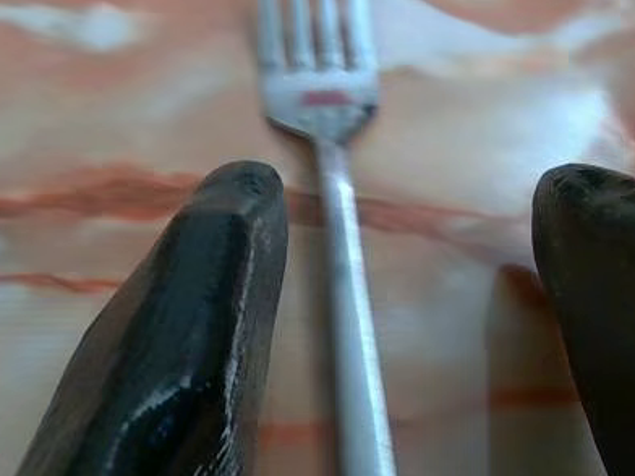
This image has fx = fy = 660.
[request] please estimate depth for the slim silver metal fork at (x=329, y=203)
(in millimetres) Just the number.
[reply] 109
[request] what is distance between the surface at (x=230, y=51) and the slim silver metal fork at (x=329, y=203)
(in millimetres) Just the number.
[reply] 44
[request] Can you tell how far the surface at (x=256, y=28) is from the camera? (in millimetres) Just the number.
[reply] 135
[request] Now find how far the surface at (x=271, y=373) is from the surface at (x=276, y=287). (in millimetres) Just the number.
[reply] 15
[request] What is the depth value of the surface at (x=271, y=374)? (in millimetres) Just the number.
[reply] 95
